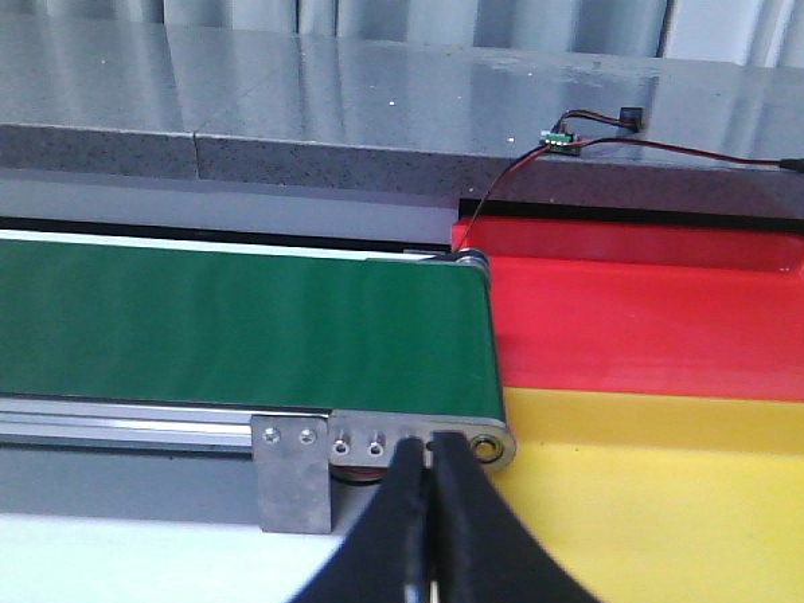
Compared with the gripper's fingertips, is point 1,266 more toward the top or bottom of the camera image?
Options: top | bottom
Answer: top
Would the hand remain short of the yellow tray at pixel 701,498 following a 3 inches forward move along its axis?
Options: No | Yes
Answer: Yes
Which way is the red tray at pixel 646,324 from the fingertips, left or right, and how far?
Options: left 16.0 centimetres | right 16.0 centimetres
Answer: right 16.0 centimetres
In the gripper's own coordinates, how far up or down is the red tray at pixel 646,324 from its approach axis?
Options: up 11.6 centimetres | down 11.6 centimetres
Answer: down 11.6 centimetres
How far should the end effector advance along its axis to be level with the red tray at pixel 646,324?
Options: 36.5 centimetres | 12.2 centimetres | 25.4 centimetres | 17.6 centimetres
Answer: 36.5 centimetres
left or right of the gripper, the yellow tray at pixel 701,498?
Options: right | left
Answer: right
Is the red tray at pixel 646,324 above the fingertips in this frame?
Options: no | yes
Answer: yes
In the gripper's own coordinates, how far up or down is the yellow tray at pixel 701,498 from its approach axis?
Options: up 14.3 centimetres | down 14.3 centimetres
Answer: down 14.3 centimetres
